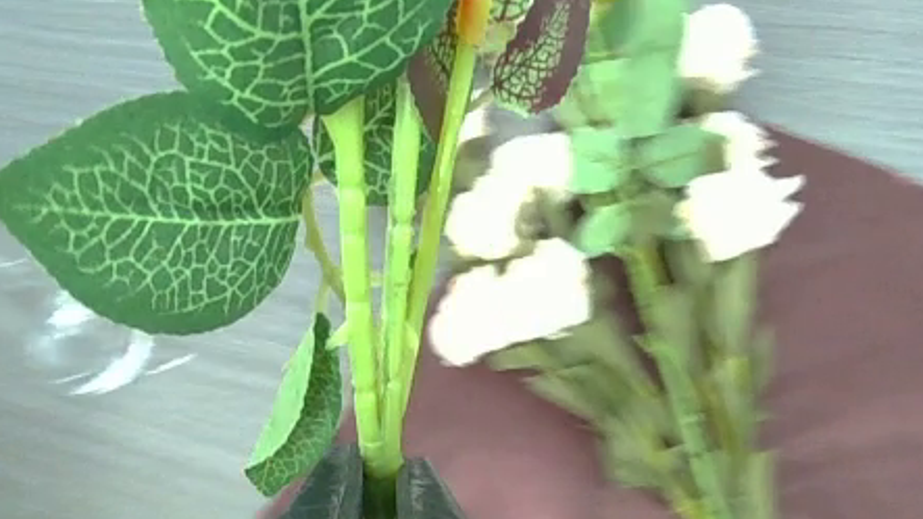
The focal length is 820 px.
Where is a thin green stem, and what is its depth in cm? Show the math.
Position in the image: (405, 149)
Edges: (388, 461), (408, 80)
Size in pixels = √((408 - 388)² + (461 - 80)²) = 382 px
Real size ≈ 5.7 cm
Distance = focal length × real size / size in pixels = 820 × 5.7 / 382 = 12.2 cm
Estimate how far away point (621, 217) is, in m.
0.40
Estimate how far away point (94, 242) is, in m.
0.10
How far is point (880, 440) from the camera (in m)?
0.37
